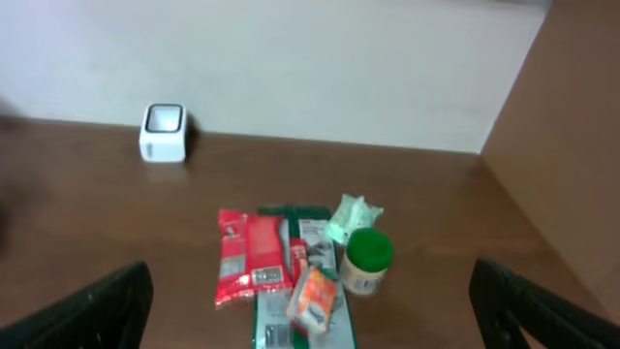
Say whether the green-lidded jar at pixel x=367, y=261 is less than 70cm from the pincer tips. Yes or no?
yes
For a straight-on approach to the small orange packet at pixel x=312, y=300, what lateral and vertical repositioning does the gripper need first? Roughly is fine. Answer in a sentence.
To center the small orange packet at pixel x=312, y=300 on the tool axis, the gripper moves 1cm right and 26cm down.
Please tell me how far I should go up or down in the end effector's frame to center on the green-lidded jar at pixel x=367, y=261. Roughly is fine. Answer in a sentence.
The TCP, moving up or down in the gripper's frame to center on the green-lidded jar at pixel x=367, y=261, needs to go 23cm down.
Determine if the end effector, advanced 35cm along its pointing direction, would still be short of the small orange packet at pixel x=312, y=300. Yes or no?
no
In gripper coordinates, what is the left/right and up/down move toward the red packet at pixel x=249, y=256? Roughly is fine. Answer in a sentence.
The alignment correction needed for the red packet at pixel x=249, y=256 in the gripper's frame is 9cm left and 24cm down.
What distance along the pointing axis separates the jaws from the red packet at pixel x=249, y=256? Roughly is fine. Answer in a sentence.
Along the gripper's pointing direction, the red packet at pixel x=249, y=256 lies ahead of the fingertips by 31cm.
